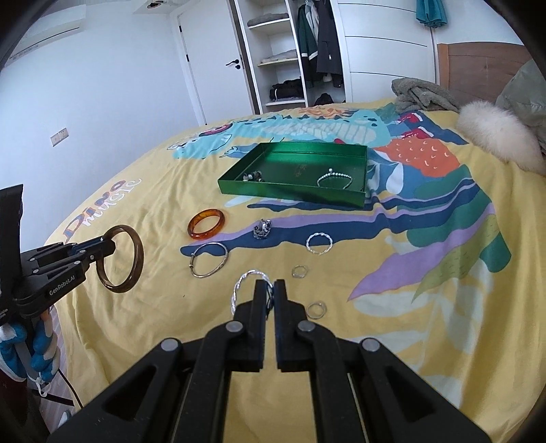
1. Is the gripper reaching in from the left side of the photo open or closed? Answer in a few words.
Closed on a brown ring
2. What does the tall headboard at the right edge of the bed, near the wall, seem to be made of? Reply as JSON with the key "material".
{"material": "wood"}
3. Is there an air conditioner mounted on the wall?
Yes, there is a white air conditioner high on the left wall.
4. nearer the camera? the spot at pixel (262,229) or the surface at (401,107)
The spot at pixel (262,229).
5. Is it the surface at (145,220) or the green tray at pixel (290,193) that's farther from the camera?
The surface at (145,220) lies farther out.
